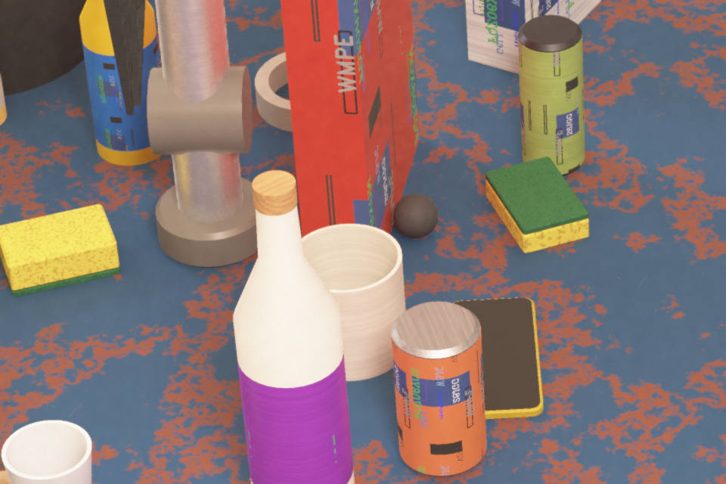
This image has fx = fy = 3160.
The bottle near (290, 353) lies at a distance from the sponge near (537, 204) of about 0.44m.
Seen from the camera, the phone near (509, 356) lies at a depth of 2.47m.
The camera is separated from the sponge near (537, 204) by 2.59m.
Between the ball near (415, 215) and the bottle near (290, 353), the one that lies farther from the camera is the ball.
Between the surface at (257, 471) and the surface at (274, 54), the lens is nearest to the surface at (257, 471).
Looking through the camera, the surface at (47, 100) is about 2.81m away.
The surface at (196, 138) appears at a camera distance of 2.53m.
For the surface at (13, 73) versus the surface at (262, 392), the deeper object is the surface at (13, 73).
